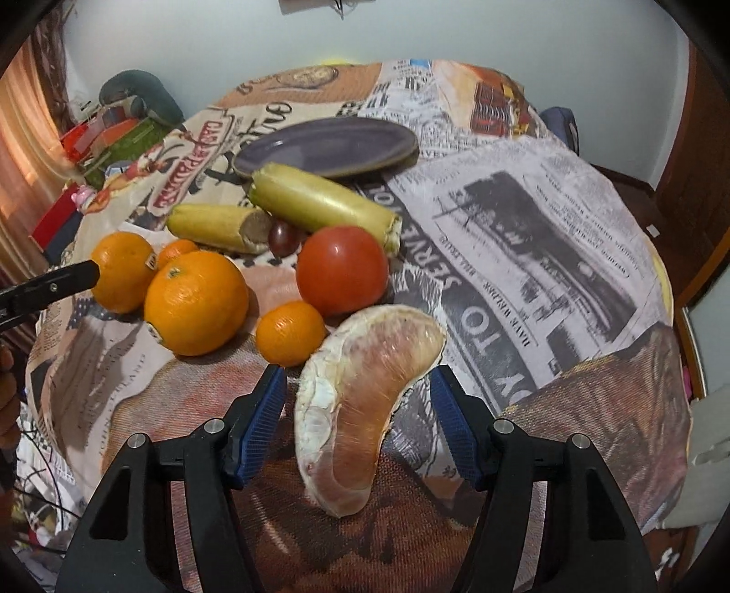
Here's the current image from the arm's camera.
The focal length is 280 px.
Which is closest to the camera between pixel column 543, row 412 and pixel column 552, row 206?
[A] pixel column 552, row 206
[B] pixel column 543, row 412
B
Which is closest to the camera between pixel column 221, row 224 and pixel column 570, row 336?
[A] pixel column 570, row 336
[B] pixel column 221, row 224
A
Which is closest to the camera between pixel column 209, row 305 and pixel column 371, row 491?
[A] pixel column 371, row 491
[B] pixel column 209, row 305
A
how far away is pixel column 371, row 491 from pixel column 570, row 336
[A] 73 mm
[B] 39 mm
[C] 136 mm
C
